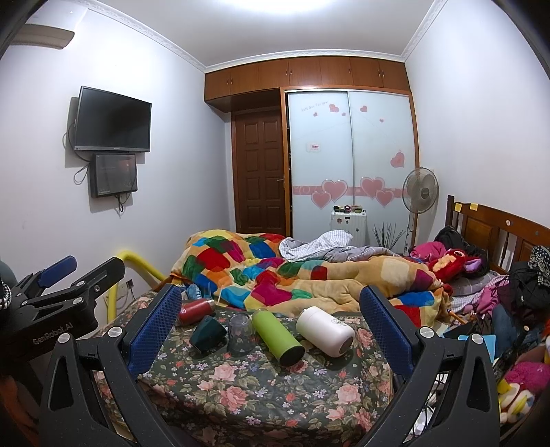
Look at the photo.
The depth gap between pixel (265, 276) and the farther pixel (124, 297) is 1 ft.
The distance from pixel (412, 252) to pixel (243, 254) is 4 ft.
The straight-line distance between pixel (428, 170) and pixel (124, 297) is 9 ft.
